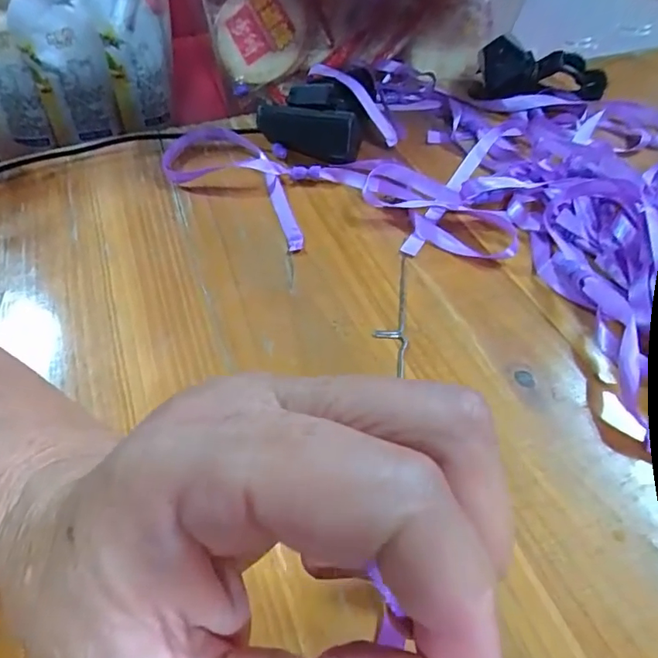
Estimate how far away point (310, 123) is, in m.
0.33
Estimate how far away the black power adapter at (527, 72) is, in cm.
39.8
